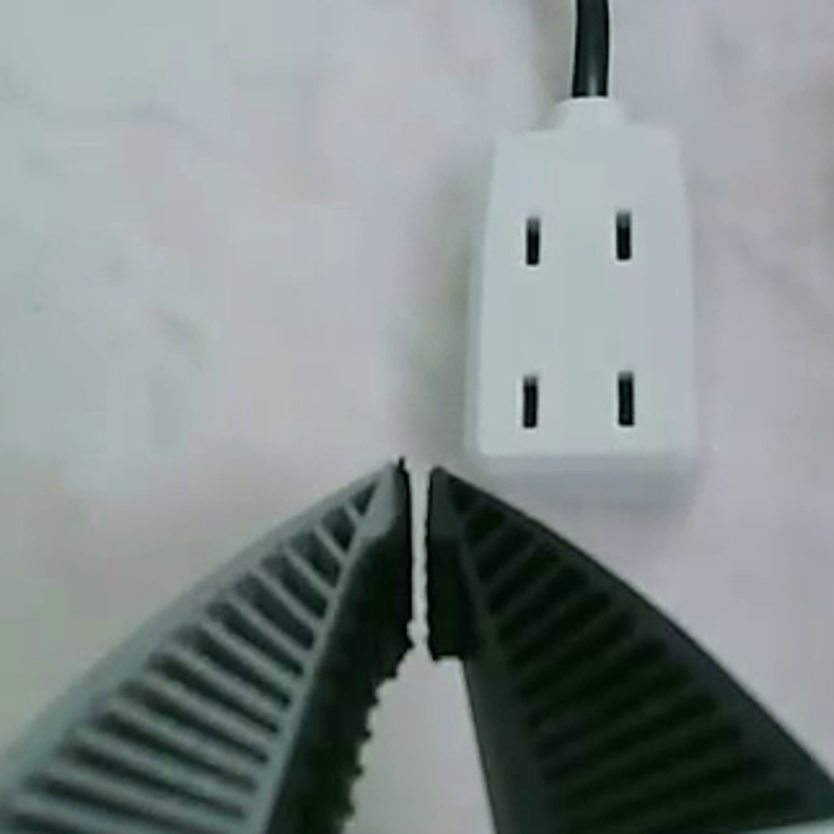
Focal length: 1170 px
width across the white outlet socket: 28 millimetres
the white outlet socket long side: 55 millimetres
